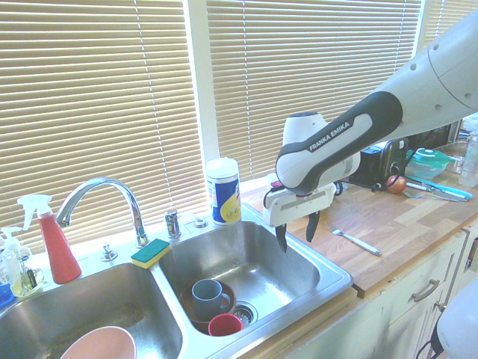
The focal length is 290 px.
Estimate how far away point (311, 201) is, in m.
0.73
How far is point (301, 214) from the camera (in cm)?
72.8
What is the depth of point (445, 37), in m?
0.36
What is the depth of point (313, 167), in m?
0.50
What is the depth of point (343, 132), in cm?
44.8
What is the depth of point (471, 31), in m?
0.33
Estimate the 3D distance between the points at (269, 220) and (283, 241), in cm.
9.1
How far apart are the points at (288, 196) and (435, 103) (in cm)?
36.5
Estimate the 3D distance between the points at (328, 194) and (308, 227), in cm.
10.8
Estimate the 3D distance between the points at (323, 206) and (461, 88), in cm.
44.5
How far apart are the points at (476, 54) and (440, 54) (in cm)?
3.9
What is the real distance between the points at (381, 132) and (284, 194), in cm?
30.9
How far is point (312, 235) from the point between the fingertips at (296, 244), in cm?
4.8
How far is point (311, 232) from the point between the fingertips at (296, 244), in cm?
5.0
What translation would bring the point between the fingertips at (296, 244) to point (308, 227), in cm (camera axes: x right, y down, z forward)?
3.2, -4.3, 0.7
